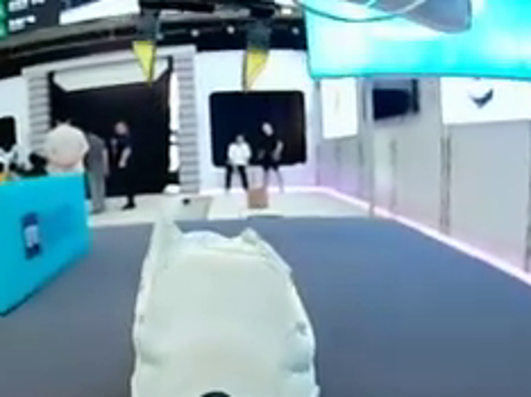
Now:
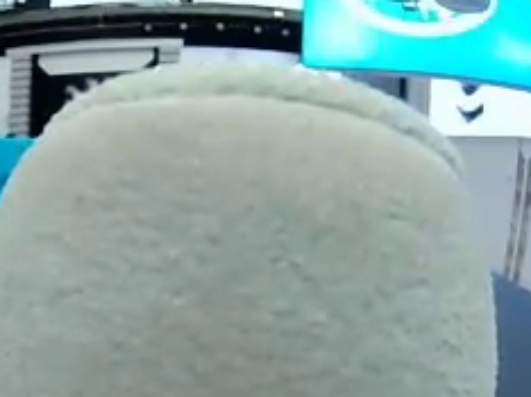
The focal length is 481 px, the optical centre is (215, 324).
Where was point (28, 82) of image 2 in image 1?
[46, 100]
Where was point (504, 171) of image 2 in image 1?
[519, 153]
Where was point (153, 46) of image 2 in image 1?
[166, 55]
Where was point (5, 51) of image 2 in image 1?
[20, 70]
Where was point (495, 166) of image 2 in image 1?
[510, 150]
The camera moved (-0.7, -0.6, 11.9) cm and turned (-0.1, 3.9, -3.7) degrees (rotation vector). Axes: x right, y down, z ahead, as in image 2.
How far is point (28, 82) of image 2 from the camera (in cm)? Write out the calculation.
Match in image 1: (46, 100)
Lens distortion: too large to triangulate
Estimated depth ≈ 538.8 cm
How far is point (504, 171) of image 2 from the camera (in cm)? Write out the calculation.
Match in image 1: (519, 153)
Lens distortion: too large to triangulate
Estimated depth ≈ 325.0 cm
